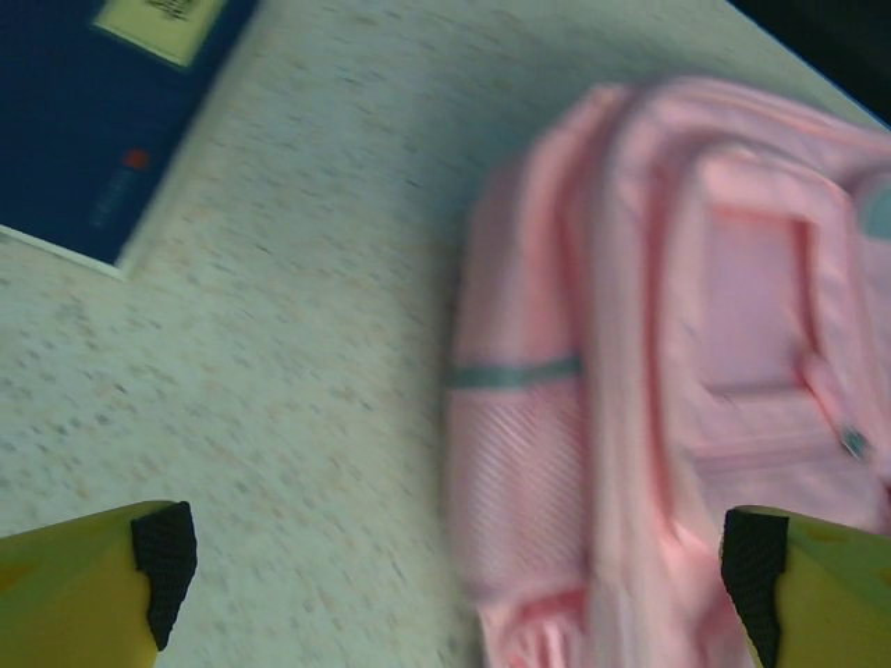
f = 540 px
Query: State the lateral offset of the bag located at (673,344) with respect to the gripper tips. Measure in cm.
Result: It comes to 7.9 cm to the right.
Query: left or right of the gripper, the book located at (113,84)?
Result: The book located at (113,84)? left.
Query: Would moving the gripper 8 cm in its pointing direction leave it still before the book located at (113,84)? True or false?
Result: True
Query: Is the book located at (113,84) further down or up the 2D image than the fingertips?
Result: In the 2D image, the book located at (113,84) appears further up.
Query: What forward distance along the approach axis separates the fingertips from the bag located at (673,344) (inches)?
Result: About 4.2 in.
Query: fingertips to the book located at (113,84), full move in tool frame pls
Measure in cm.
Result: Move the gripper 12.0 cm to the left, 6.5 cm up and 13.7 cm forward.
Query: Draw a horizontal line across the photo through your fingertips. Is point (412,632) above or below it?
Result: Point (412,632) appears below the fingertips in the photo.
